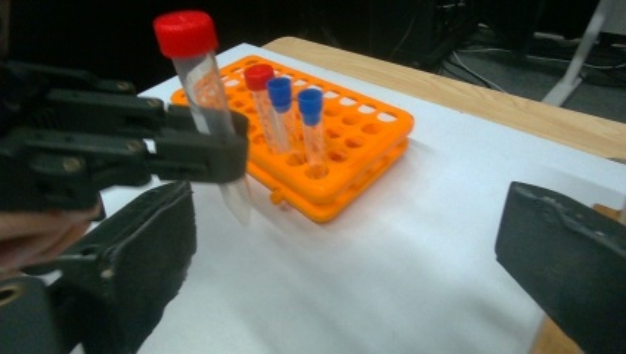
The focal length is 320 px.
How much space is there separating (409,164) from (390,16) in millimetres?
1344

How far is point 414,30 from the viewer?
1435 mm

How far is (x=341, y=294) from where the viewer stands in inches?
8.72

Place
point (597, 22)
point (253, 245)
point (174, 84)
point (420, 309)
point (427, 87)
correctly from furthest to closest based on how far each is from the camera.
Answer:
point (597, 22)
point (174, 84)
point (427, 87)
point (253, 245)
point (420, 309)

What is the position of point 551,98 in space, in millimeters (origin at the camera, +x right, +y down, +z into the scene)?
(994, -326, 1324)

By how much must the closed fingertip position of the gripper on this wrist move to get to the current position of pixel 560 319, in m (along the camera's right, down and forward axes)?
(0.047, 0.025, -0.041)

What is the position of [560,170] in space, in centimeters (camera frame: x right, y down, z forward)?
(21.5, -0.5, 27.7)

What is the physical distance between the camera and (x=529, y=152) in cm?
29.6

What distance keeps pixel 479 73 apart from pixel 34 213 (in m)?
1.819

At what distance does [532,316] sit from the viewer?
0.197 meters

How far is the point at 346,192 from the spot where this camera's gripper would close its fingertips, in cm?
14.8

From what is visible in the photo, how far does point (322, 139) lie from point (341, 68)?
1.037 feet

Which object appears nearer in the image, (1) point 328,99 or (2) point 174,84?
(1) point 328,99

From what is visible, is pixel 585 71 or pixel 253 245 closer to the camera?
pixel 253 245

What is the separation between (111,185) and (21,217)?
0.036 meters

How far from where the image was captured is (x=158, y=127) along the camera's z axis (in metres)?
0.159

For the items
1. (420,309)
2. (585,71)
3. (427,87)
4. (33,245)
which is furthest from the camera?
(585,71)

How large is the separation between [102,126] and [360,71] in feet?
1.303

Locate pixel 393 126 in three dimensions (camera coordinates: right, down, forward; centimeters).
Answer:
(6.8, -4.3, 27.1)

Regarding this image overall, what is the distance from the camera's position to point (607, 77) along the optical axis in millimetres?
1402

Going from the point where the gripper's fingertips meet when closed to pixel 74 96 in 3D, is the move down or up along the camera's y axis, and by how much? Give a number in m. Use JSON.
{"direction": "up", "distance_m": 0.044}

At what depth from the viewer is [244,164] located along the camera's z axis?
0.496 ft

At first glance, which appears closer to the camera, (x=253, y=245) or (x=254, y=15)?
(x=253, y=245)

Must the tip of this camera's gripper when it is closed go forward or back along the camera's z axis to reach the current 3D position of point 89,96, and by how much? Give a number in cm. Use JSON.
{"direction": "forward", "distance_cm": 3.8}

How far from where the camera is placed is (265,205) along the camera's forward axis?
28.8 centimetres

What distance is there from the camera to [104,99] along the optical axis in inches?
5.98

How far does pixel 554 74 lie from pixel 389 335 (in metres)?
1.791
